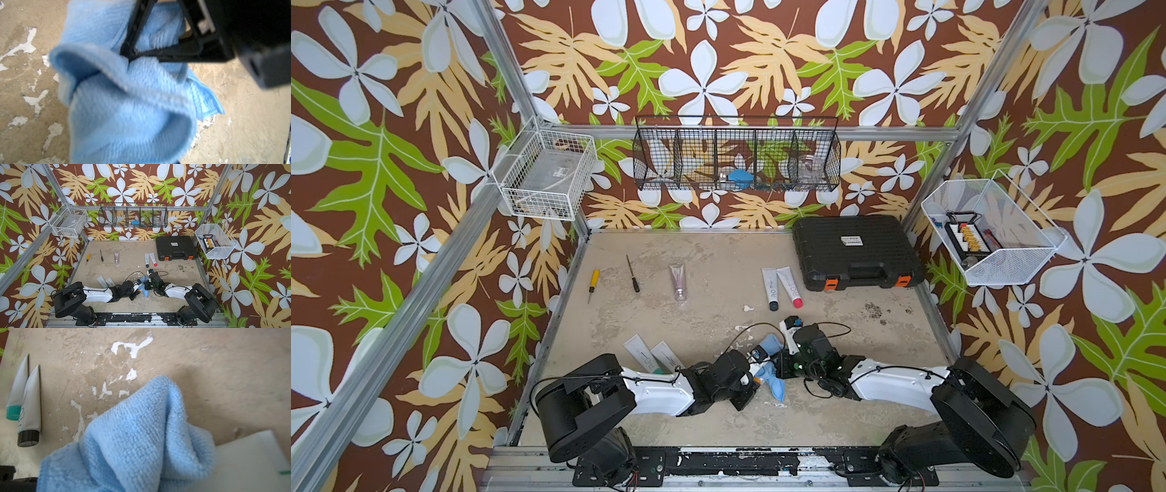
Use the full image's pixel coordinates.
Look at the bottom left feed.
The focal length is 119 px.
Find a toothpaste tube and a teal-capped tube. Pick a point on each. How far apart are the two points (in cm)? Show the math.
Toothpaste tube: at (31, 406), depth ≈ 22.3 cm
Teal-capped tube: at (18, 391), depth ≈ 25.5 cm
Gap in the image plane ≈ 6.3 cm
Depth gap = 25.5 - 22.3 = 3.2 cm
Distance = sqrt(gap in the image plane^2 + depth gap^2) = sqrt(6.3^2 + 3.2^2) = 7.1 cm
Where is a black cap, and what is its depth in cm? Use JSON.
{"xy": [28, 438], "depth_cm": 19.8}
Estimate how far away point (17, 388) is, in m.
0.259
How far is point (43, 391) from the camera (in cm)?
24.2
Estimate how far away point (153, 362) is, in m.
0.132
